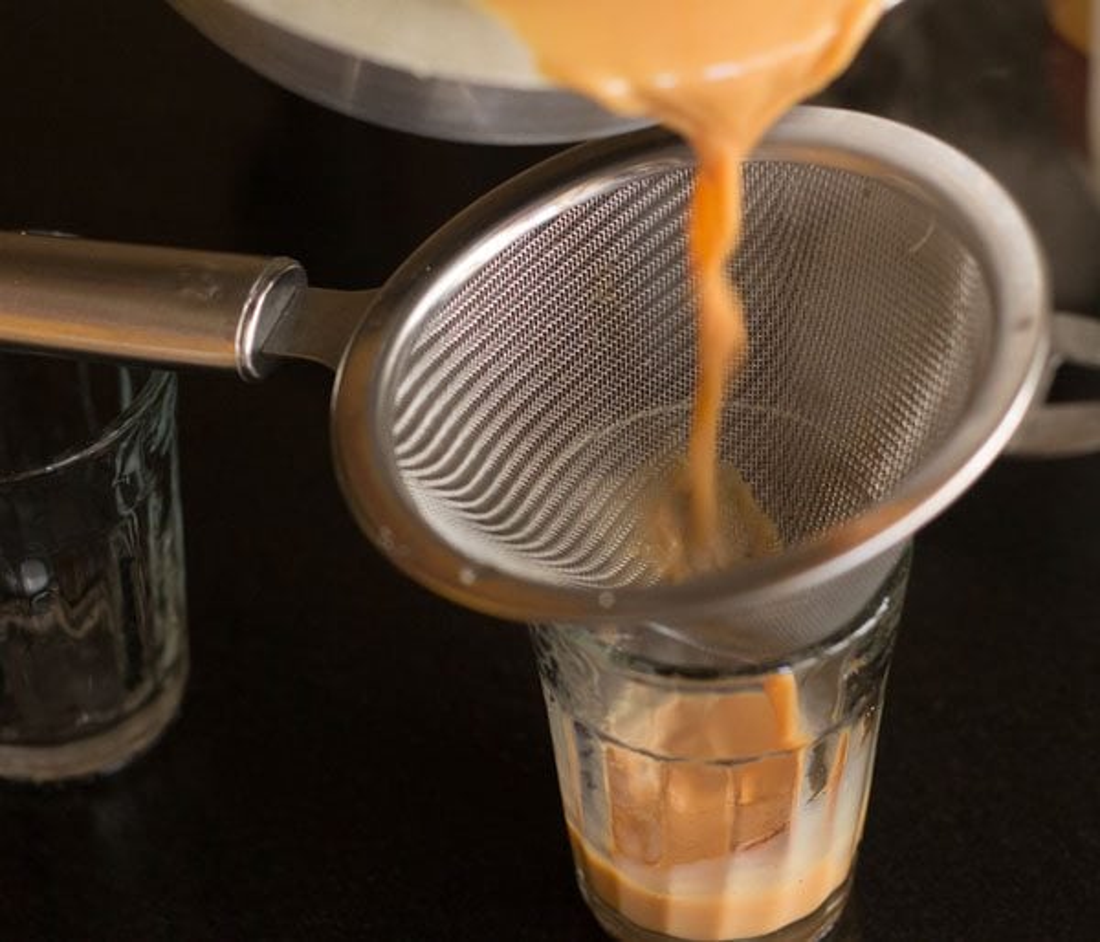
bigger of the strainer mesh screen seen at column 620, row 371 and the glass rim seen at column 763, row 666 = The strainer mesh screen
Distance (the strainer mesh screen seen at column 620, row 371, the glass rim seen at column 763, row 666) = 4in
